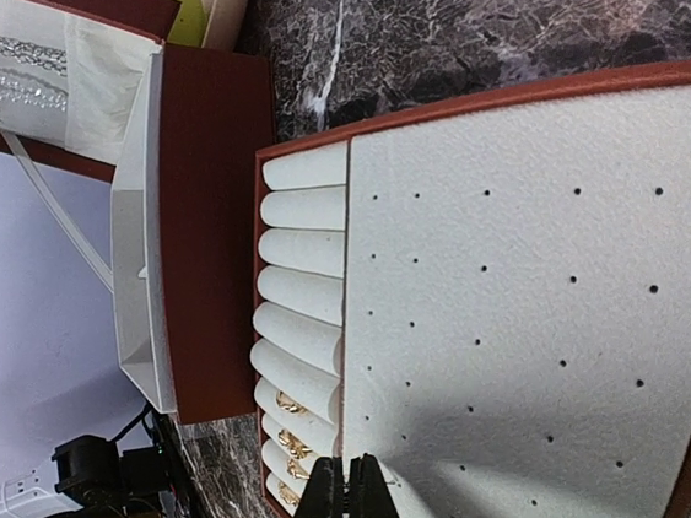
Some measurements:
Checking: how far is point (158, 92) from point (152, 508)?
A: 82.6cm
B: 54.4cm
A

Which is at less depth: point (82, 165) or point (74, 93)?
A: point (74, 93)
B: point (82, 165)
A

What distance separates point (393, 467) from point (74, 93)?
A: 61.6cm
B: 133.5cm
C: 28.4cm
C

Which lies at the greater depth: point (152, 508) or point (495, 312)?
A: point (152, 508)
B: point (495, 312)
A

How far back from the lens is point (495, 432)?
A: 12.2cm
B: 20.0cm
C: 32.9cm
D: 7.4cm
D

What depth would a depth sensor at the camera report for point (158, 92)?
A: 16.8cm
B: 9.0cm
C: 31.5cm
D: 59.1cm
A

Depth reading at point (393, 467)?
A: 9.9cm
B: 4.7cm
A

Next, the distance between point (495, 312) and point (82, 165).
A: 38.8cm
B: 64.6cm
A

